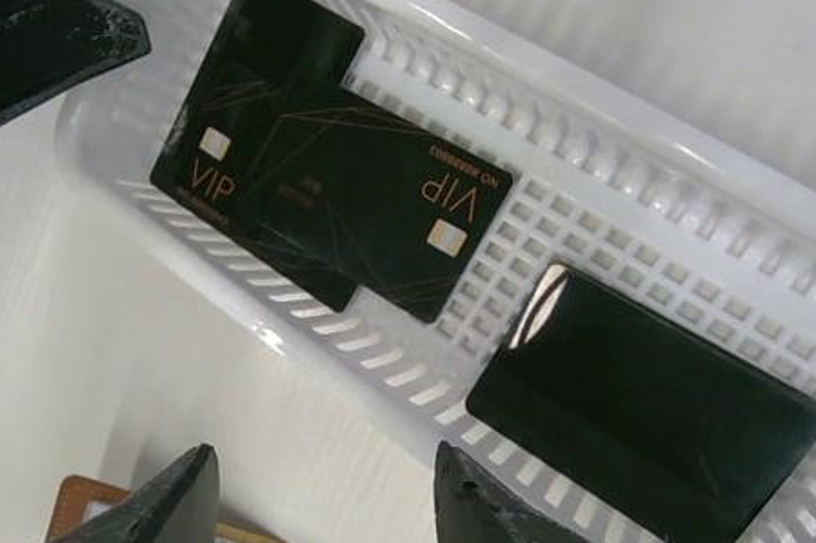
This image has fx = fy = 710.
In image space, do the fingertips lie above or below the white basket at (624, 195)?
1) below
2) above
1)
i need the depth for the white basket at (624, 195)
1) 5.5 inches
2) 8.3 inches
2)
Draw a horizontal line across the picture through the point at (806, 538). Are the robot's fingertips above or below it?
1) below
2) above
2)
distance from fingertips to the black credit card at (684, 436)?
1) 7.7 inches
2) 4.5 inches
2)
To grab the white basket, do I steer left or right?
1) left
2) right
2)
